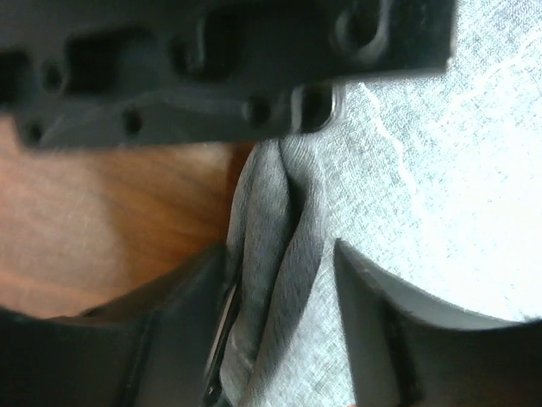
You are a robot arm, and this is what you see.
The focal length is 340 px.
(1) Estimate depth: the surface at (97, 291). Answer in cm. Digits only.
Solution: 14.1
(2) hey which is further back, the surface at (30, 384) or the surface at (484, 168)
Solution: surface at (484, 168)
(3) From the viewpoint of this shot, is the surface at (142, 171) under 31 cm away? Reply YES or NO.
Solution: YES
